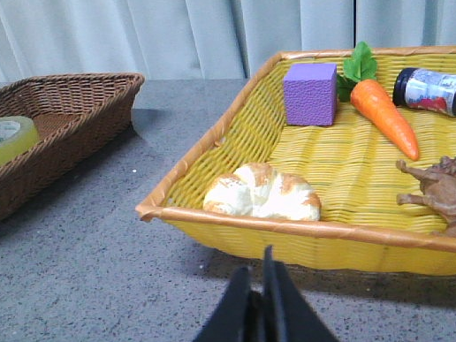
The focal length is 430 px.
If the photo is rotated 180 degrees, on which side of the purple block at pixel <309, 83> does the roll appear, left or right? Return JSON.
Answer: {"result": "right"}
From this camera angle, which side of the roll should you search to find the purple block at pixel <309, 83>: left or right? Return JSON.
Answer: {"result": "right"}
